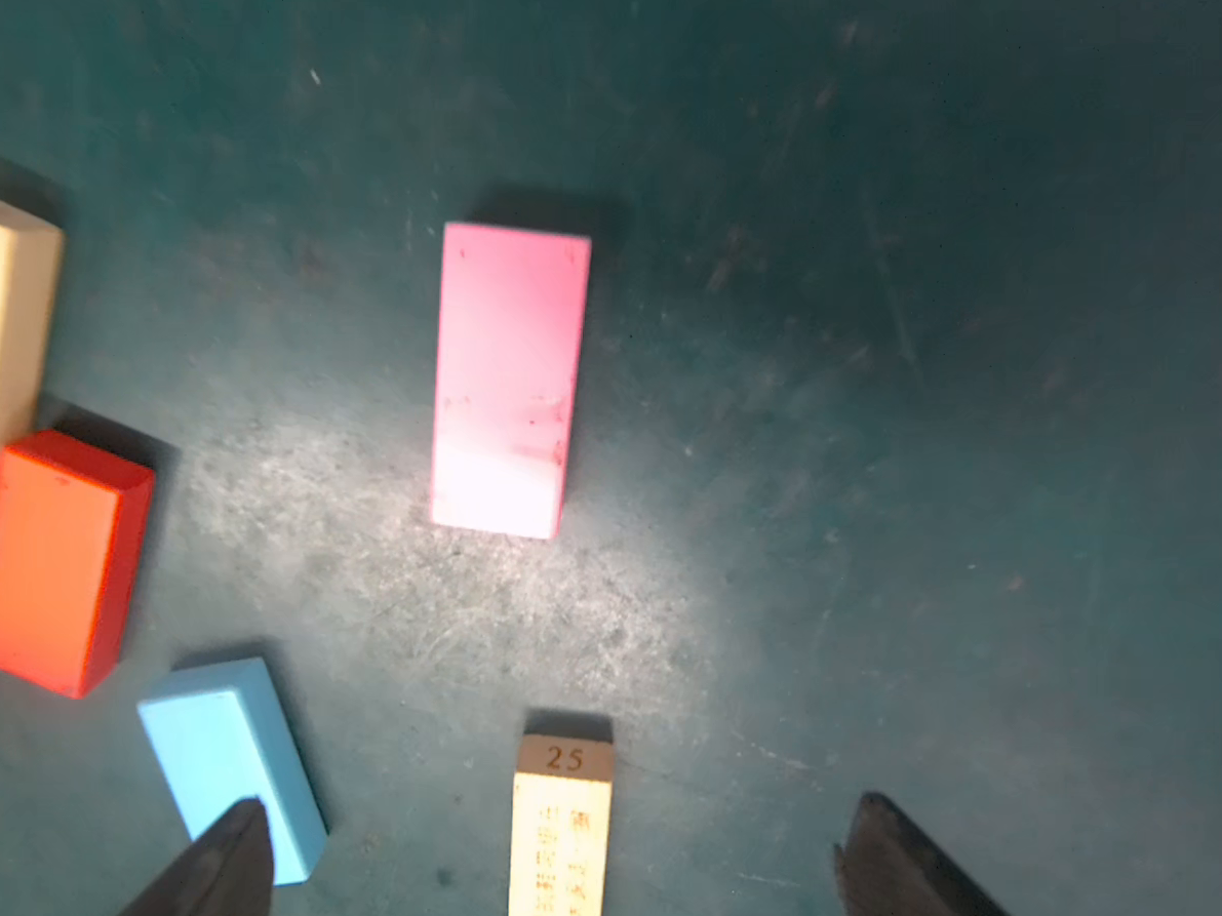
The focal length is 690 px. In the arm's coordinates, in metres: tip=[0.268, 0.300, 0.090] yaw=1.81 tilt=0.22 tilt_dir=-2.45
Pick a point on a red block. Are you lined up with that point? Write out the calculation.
Red block: pixel (74, 498)
Going straight down, the gripper lands at: (573, 581)
Gap right in the picture ≈ -0.116 m
Gap up in the picture ≈ 0.021 m
Picture right, in the arm's axes = (cos(yaw), sin(yaw)) = (cos(1.81), sin(1.81)) = (-0.237, 0.972)
Picture up, in the arm's axes = (-sin(yaw), cos(yaw)) = (-0.972, -0.237)
Move = gap right × picture right + gap up × picture up = -0.116 × (-0.237, 0.972) + 0.021 × (-0.972, -0.237) = (0.007, -0.118) m
Goal = tip + move = (0.268, 0.300) + (0.007, -0.118) = (0.275, 0.182) m
Length of the move = √(0.007² + (-0.118)²) = 0.118 m
Lined up (within 0.02 m)? 0.118 ≥ 0.02, so no
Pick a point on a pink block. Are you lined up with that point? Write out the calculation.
Pink block: pixel (512, 275)
Going straight down, the gripper lands at: (573, 581)
Gap right in the picture ≈ -0.013 m
Gap up in the picture ≈ 0.070 m
Picture right, in the arm's axes = (cos(yaw), sin(yaw)) = (cos(1.81), sin(1.81)) = (-0.237, 0.972)
Picture up, in the arm's axes = (-sin(yaw), cos(yaw)) = (-0.972, -0.237)
Move = gap right × picture right + gap up × picture up = -0.013 × (-0.237, 0.972) + 0.070 × (-0.972, -0.237) = (-0.065, -0.029) m
Goal = tip + move = (0.268, 0.300) + (-0.065, -0.029) = (0.203, 0.271) m
Length of the move = √((-0.065)² + (-0.029)²) = 0.071 m
Lined up (within 0.02 m)? 0.071 ≥ 0.02, so no
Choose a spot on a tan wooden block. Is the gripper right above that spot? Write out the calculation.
Tan wooden block: pixel (560, 831)
Going straight down, the gripper lands at: (573, 581)
Gap right in the picture ≈ -0.001 m
Gap up in the picture ≈ -0.059 m
Picture right, in the arm's axes = (cos(yaw), sin(yaw)) = (cos(1.81), sin(1.81)) = (-0.237, 0.972)
Picture up, in the arm's axes = (-sin(yaw), cos(yaw)) = (-0.972, -0.237)
Move = gap right × picture right + gap up × picture up = -0.001 × (-0.237, 0.972) + (-0.059) × (-0.972, -0.237) = (0.058, 0.013) m
Goal = tip + move = (0.268, 0.300) + (0.058, 0.013) = (0.326, 0.313) m
Length of the move = √(0.058² + 0.013²) = 0.059 m
Lined up (within 0.02 m)? 0.059 ≥ 0.02, so no
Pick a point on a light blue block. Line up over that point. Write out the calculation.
Light blue block: pixel (211, 711)
Going straight down, the gripper lands at: (573, 581)
Gap right in the picture ≈ -0.091 m
Gap up in the picture ≈ -0.032 m
Picture right, in the arm's axes = (cos(yaw), sin(yaw)) = (cos(1.81), sin(1.81)) = (-0.237, 0.972)
Picture up, in the arm's axes = (-sin(yaw), cos(yaw)) = (-0.972, -0.237)
Move = gap right × picture right + gap up × picture up = -0.091 × (-0.237, 0.972) + (-0.032) × (-0.972, -0.237) = (0.053, -0.081) m
Goal = tip + move = (0.268, 0.300) + (0.053, -0.081) = (0.321, 0.219) m
Length of the move = √(0.053² + (-0.081)²) = 0.097 m
Already lined up (within 0.02 m)? 0.097 ≥ 0.02, so no
